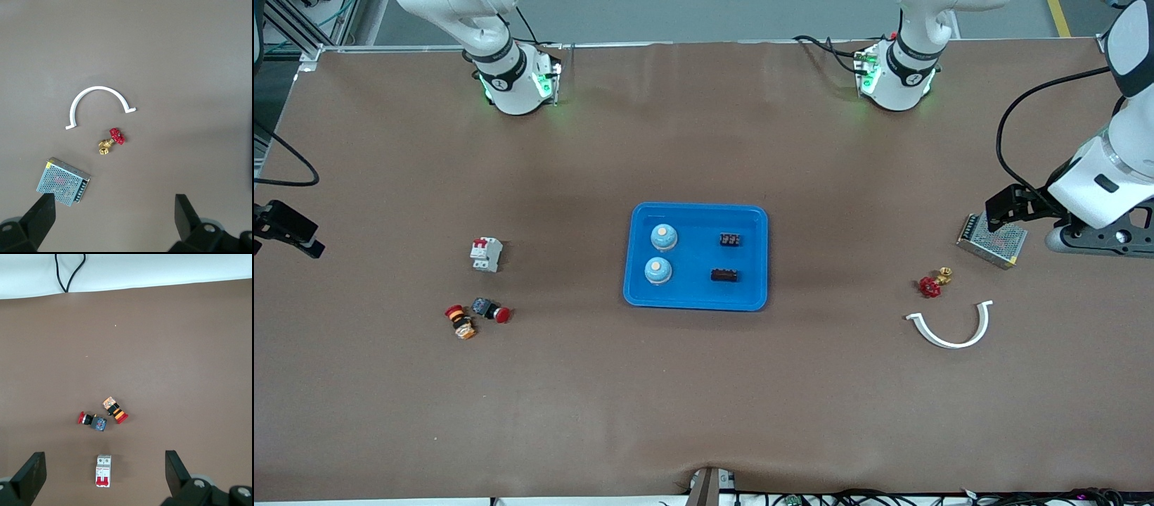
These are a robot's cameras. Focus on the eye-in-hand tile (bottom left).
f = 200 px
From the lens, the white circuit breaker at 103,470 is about 52.1 centimeters away.
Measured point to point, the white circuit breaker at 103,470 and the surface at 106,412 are 15.8 centimeters apart.
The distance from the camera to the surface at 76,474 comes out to 57.9 centimeters.
